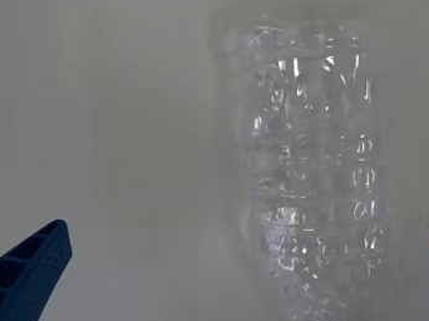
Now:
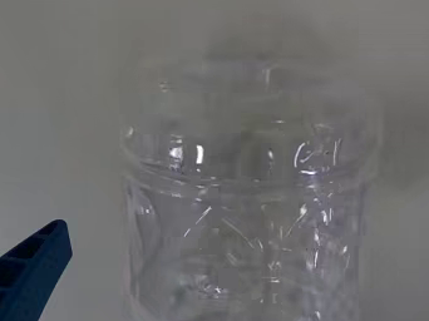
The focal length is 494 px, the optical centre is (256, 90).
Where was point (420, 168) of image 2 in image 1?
[405, 89]
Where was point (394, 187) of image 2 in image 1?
[391, 102]
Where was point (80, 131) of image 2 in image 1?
[191, 78]
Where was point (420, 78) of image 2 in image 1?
[396, 32]
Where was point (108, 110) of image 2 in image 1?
[208, 63]
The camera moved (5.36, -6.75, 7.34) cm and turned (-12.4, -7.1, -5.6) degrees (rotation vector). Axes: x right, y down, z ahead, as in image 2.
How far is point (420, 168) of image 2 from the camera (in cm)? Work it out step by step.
Same point in image 1: (405, 89)
Lens distortion: small
With the camera's turn undone = (405, 89) rotated by (12.4, 7.1, 5.6) degrees = (484, -3)
Disparity in y = -3 - 168 = -171 px
Pixels from centre = -3 - 90 = -93 px
Depth = (focal length · move down - pixels from centre · move ahead) / disparity = (494 · (-6.75) - (-93) · 7.34) / (-171) = (-3334.5 - (-682.62)) / (-171) = -2651.88 / (-171) = 15.5 cm
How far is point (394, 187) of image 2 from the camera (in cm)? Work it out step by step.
Same point in image 1: (391, 102)
Lens distortion: small
With the camera's turn undone = (391, 102) rotated by (12.4, 7.1, 5.6) degrees = (466, 9)
Disparity in y = 9 - 187 = -178 px
Pixels from centre = 9 - 90 = -81 px
Depth = (focal length · move down - pixels from centre · move ahead) / disparity = (494 · (-6.75) - (-81) · 7.34) / (-178) = (-3334.5 - (-594.54)) / (-178) = -2739.96 / (-178) = 15.4 cm
